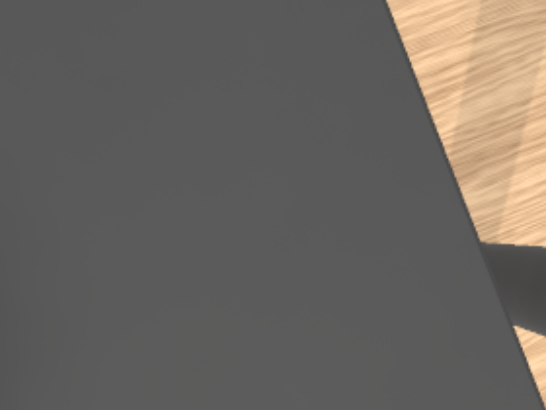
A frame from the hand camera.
Input: Which is nearer to the camera, would you say: point <494, 86> or point <279, 235>?
Output: point <279, 235>
Input: What's the range from the camera to point <414, 393>?
Output: about 10.2 inches
Input: Tell me the distance from the viewpoint to point <184, 332>.
Output: about 10.1 inches
Input: Which is closest to the camera between point <6, 254> and point <396, 18>?
Output: point <6, 254>
Input: How far away does point <340, 164> sit from the point where this was shot?
Output: about 10.2 inches
Input: Checking: how far is point <184, 332> from point <414, 393>?
Output: about 3.0 inches
